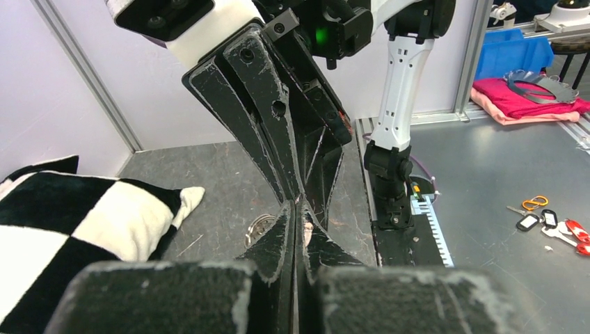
> Distance of the spot at <431, 152> from the lens? Tell me briefly.
29.8 inches from the camera.
> distance from the spot at <483, 115> to the spot at <447, 83>? Tell me briefly.
About 5.5 inches, straight-line.
> what is distance of the spot at <412, 261> to the camera
Tell me briefly.
It's roughly 21.5 inches from the lens.
> Which object has the greater depth, the spot at <292, 53> or the spot at <447, 83>? Tell me briefly.
The spot at <447, 83> is the farther one.
> At what distance from the camera does the spot at <268, 126> appear? Tell me briefly.
Approximately 6.6 inches.
